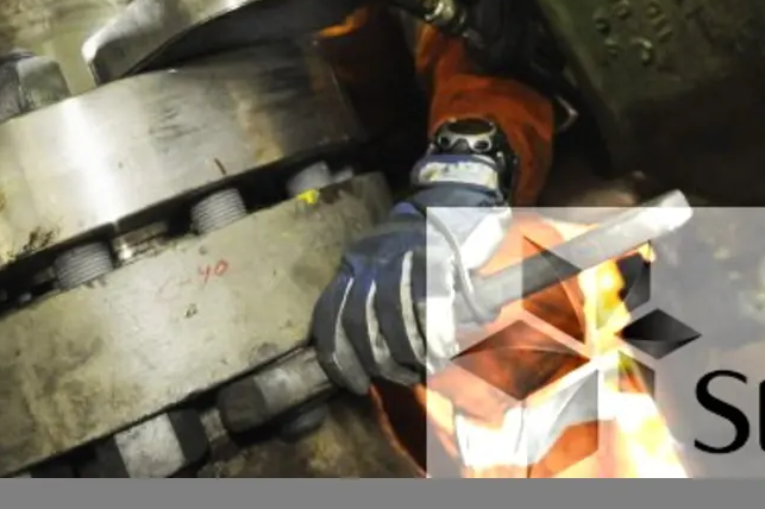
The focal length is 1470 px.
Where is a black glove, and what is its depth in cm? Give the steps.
Pixel: (411, 277)
Edges: (342, 387), (488, 161)
Span in the image = sqrt((488 - 342)^2 + (387 - 161)^2) = 269 px
True span: about 22.1 cm
Depth = focal length * true span / span in the image = 1470 * 22.1 / 269 = 120.8 cm
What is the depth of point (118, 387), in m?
1.171
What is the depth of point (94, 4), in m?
1.417
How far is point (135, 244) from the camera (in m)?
1.226
